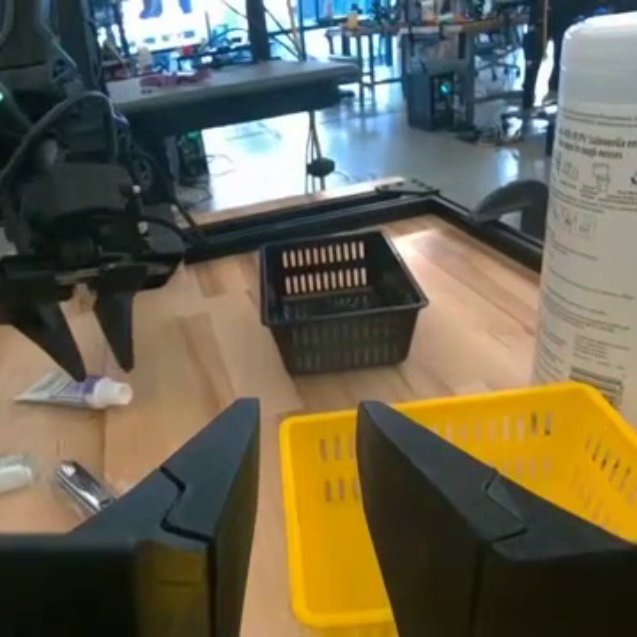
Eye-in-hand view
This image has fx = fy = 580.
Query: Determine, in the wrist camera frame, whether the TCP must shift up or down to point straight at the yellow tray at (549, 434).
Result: Down
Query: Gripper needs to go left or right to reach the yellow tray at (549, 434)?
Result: Right
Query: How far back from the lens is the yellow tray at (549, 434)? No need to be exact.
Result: Approx. 285mm
